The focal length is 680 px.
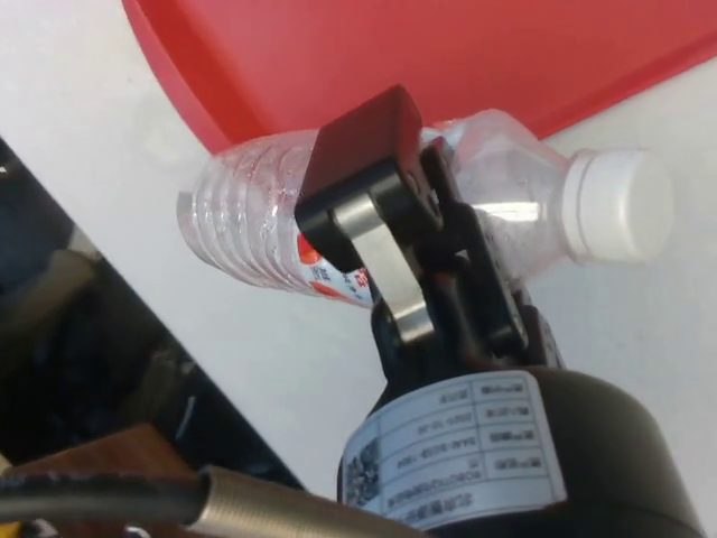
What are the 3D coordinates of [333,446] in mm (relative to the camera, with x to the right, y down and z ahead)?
(-27, 166, 683)

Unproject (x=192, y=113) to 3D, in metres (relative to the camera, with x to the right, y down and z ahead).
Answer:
(-0.118, -0.117, 0.478)

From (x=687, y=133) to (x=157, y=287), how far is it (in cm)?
45.6

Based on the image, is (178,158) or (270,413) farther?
(270,413)

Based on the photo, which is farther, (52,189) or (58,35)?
(52,189)

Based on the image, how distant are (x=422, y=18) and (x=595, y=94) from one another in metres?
0.114

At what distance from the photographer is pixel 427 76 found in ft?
1.442

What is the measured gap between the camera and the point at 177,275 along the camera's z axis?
61.9 cm

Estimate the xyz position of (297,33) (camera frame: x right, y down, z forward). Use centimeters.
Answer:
(-4.2, -16.3, 45.2)

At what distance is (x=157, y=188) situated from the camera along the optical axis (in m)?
0.570

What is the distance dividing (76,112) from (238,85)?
0.157 meters

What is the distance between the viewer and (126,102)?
0.531m

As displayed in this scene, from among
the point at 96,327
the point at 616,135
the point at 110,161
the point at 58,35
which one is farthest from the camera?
the point at 96,327

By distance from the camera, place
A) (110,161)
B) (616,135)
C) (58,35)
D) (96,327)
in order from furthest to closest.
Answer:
1. (96,327)
2. (110,161)
3. (58,35)
4. (616,135)

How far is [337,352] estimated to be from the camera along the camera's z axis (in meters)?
0.607

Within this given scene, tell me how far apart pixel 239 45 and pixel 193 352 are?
31.7cm

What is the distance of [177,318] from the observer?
65.1cm

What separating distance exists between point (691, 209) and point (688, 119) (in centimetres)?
6.0

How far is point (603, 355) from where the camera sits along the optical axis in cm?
51.6

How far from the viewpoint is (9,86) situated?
56.2 cm

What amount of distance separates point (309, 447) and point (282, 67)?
0.389m

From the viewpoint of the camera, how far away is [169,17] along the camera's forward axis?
18.29 inches

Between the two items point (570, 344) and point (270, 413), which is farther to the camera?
point (270, 413)
